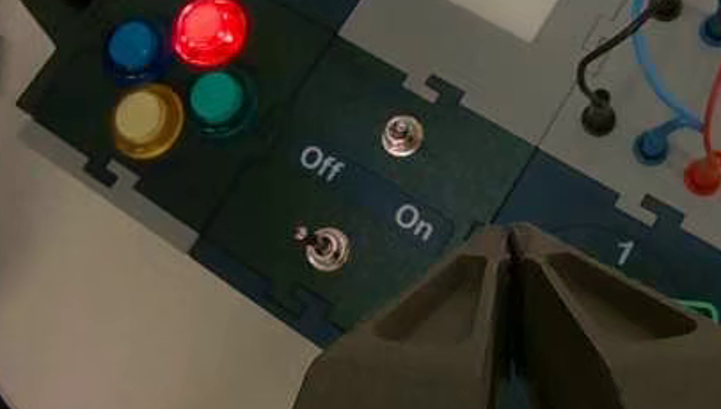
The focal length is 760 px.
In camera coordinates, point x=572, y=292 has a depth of 10.3 centimeters.
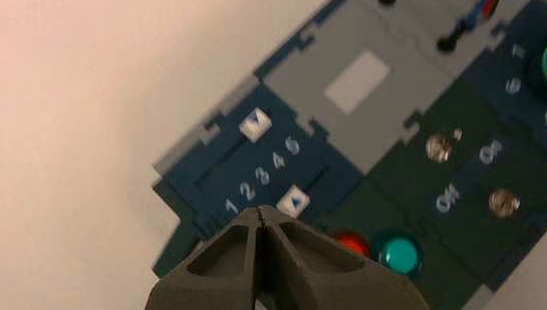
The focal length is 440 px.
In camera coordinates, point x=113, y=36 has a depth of 41.4 centimeters.
